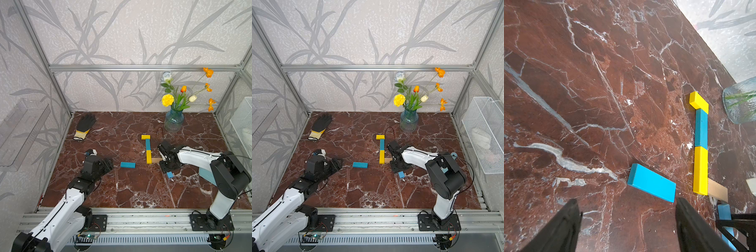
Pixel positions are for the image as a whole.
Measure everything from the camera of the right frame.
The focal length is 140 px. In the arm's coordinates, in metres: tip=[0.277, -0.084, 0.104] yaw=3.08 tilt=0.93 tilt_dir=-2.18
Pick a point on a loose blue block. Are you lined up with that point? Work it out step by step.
Loose blue block: pixel (651, 188)
Going straight down, the gripper lands at: (581, 189)
Offset right in the image ≈ 0.098 m
Offset up in the image ≈ -0.004 m
Image right, in the arm's axes = (cos(yaw), sin(yaw)) = (cos(3.08), sin(3.08)) = (-0.998, 0.062)
Image up, in the arm's axes = (-sin(yaw), cos(yaw)) = (-0.062, -0.998)
Move = offset right · image right + offset up · image up = 0.098 · (-0.998, 0.062) + (-0.004) · (-0.062, -0.998) = (-0.098, 0.010) m
Target = tip + move = (0.277, -0.084) + (-0.098, 0.010) = (0.179, -0.074) m
Distance to move = √((-0.098)² + 0.010²) = 0.099 m
Lined up (within 0.02 m)? 0.099 ≥ 0.02, so no
